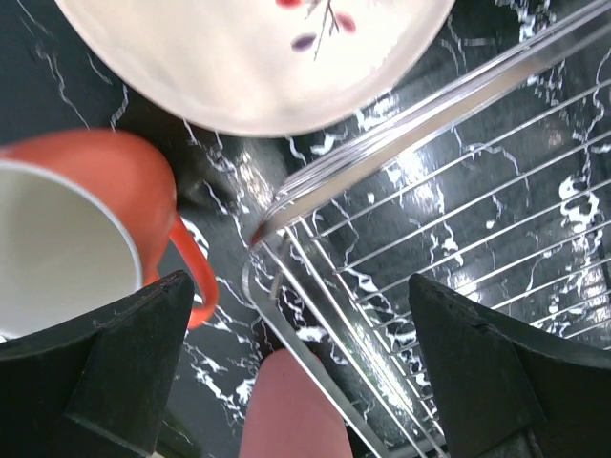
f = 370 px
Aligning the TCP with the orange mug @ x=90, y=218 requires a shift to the left.
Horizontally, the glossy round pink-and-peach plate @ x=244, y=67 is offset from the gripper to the left.
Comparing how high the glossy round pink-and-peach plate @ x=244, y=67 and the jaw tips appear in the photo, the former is higher.
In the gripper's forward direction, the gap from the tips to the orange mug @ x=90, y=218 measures 0.07 m.
